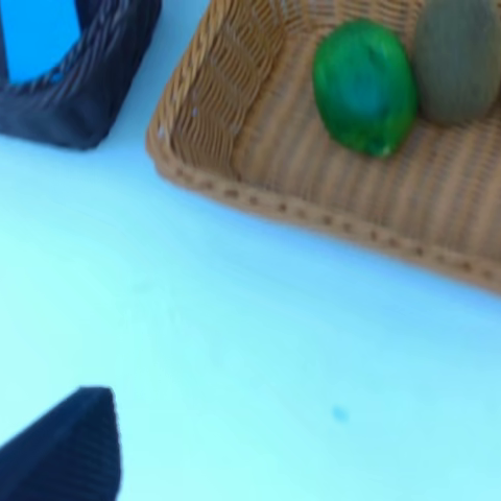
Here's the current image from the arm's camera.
1. Turning the image 90 degrees counterclockwise, in which half would the tan basket near 454,206 land, bottom or top?
top
2. Would rotating the camera to the right push the tan basket near 454,206 further from the centre of view?
no
3. Suppose a camera move to centre the dark basket near 67,109 is too small. Which side of centre will the dark basket near 67,109 still be on, left or right?
left
